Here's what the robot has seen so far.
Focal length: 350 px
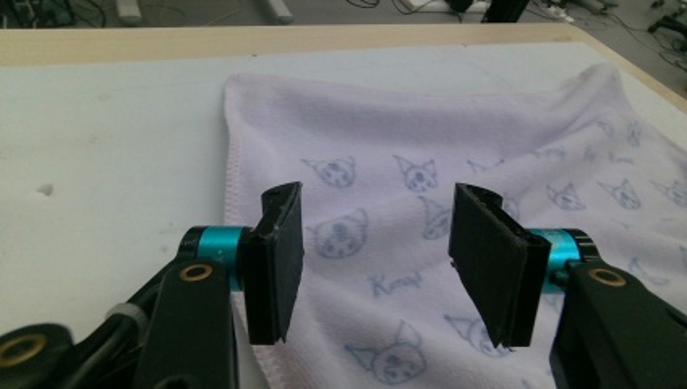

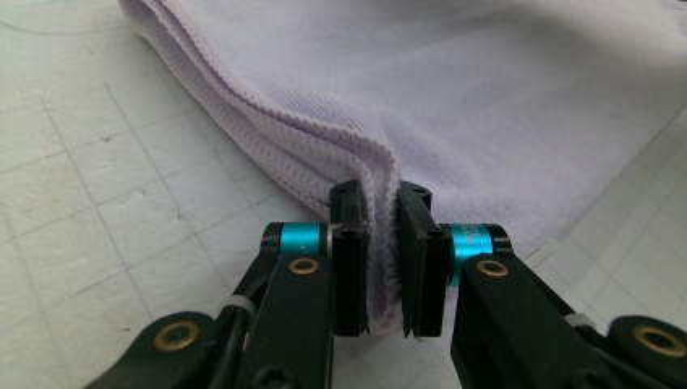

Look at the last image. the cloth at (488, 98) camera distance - 171 mm
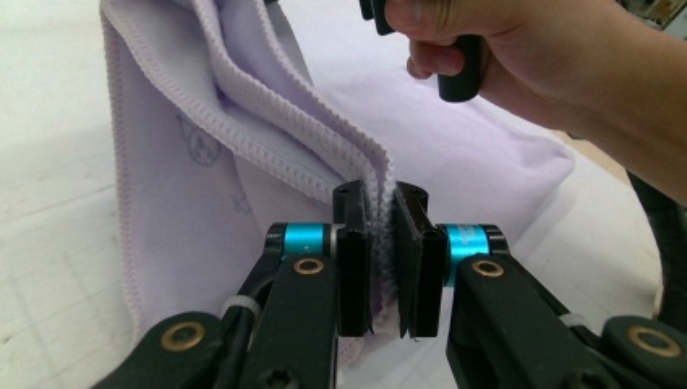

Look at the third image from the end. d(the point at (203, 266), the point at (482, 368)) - 94 mm
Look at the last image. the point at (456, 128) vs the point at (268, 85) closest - The point at (268, 85)
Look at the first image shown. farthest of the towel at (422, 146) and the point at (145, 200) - The towel at (422, 146)
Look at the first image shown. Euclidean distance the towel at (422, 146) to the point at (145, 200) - 152 mm
